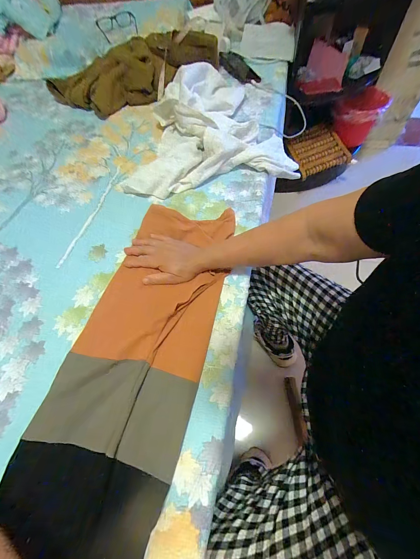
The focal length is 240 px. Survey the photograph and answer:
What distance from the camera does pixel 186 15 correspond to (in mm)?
898

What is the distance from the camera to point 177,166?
0.519m

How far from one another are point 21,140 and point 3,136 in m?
0.075

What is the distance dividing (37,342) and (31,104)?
0.840m

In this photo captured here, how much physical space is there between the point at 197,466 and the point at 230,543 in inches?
4.20

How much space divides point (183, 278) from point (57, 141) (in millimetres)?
614

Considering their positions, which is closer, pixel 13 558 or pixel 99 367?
pixel 13 558

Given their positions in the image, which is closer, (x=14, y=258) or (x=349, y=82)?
(x=14, y=258)

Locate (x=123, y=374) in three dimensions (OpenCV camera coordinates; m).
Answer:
(-0.125, 0.138, 0.339)

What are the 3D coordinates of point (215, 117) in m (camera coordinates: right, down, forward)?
(0.015, -0.396, 0.583)

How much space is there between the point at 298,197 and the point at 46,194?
3.501 ft

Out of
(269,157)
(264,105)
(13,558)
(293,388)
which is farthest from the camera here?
(293,388)

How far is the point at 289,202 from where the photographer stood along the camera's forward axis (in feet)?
3.916

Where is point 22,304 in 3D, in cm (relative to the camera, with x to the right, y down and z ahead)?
(-34.5, 4.6, 43.1)

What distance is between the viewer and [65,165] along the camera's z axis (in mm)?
630

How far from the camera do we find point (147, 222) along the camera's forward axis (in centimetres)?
47.7

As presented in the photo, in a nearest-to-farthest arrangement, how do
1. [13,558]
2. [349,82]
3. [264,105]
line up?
[13,558] → [264,105] → [349,82]

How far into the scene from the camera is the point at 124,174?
23.01 inches

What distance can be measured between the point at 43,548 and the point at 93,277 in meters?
0.362

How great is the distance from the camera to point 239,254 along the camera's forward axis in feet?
1.292

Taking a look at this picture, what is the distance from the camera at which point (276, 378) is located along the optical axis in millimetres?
783

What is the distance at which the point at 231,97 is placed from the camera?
2.205ft

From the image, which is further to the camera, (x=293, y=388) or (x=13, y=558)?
(x=293, y=388)
